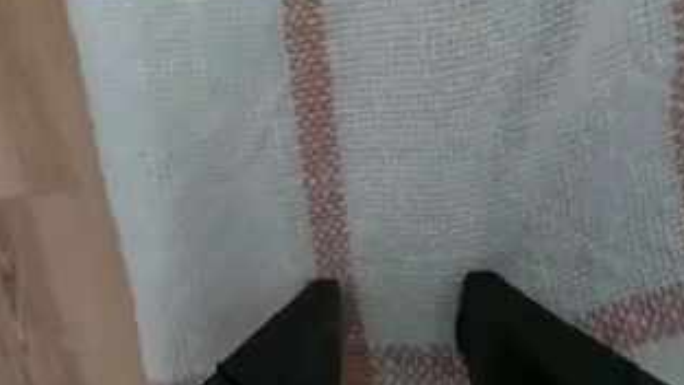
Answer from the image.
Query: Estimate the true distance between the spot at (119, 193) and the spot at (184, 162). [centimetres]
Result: ~1.3 centimetres
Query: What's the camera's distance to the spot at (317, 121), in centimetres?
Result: ~10.5 centimetres
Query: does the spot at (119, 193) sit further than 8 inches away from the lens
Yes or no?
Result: no
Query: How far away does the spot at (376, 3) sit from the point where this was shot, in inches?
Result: ~3.9 inches
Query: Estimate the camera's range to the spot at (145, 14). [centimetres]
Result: ~10.4 centimetres
